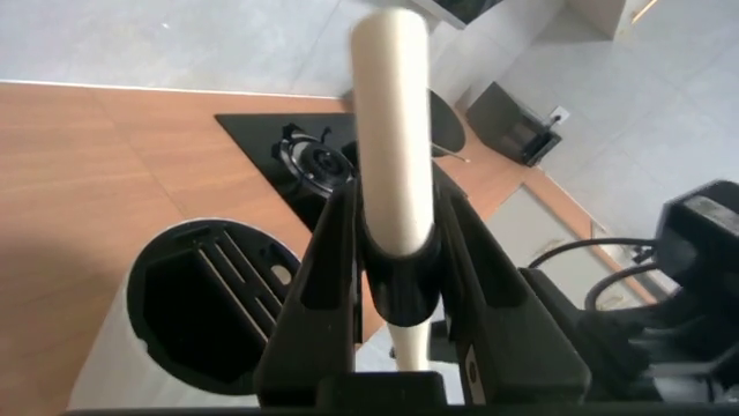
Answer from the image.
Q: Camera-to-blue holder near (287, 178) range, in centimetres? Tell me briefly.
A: This photo doesn't show any blue holder.
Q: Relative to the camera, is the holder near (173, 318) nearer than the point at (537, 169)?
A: Yes
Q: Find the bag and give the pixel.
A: I can't tell, because I don't see any bag.
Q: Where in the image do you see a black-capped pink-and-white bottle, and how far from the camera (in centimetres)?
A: I don't see a black-capped pink-and-white bottle.
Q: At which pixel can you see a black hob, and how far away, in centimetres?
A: (289, 156), 69.8 centimetres
